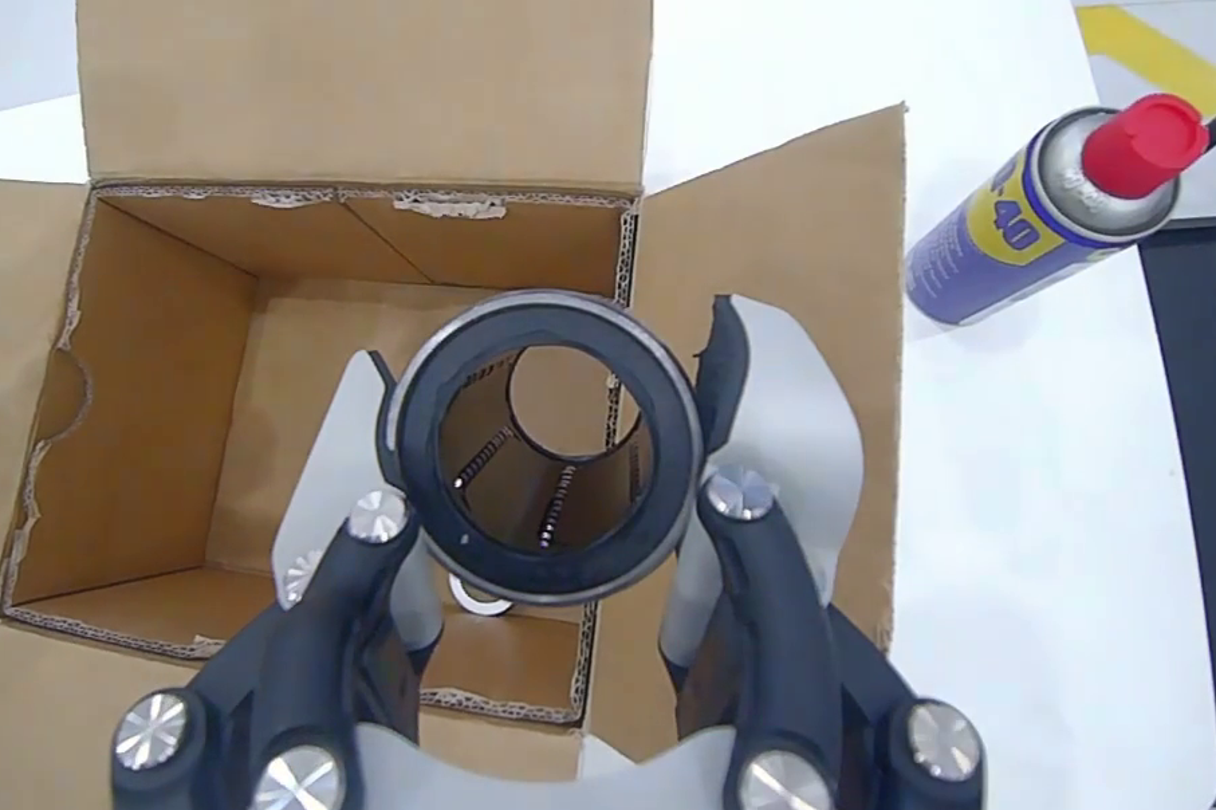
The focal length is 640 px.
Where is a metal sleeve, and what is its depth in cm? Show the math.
Pixel: (551, 571)
Opposite edges: (466, 312), (634, 584)
Apparent size = sqrt((634 - 466)^2 + (584 - 312)^2) = 320 px
True size ≈ 4.7 cm
Depth = focal length * true size / apparent size = 640 * 4.7 / 320 = 9.4 cm
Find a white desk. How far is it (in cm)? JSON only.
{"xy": [1020, 533], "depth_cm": 37.8}
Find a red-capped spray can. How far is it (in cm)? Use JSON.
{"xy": [1007, 216], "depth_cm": 29.6}
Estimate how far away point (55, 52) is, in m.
1.469
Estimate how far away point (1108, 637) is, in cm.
35.9
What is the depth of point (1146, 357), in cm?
38.3
